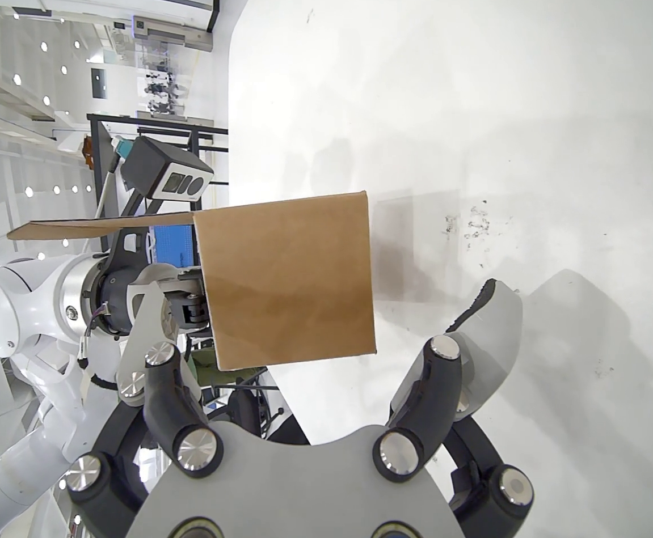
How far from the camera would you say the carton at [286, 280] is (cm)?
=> It's about 13.2cm away.
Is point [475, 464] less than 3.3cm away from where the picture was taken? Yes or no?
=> No
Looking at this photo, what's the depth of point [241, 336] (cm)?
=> Estimated at 14.3cm.
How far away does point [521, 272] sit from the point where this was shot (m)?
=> 0.118m, roughly.
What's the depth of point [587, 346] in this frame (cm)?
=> I'd say 9.8cm.
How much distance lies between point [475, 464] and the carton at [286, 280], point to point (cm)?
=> ~9.8cm
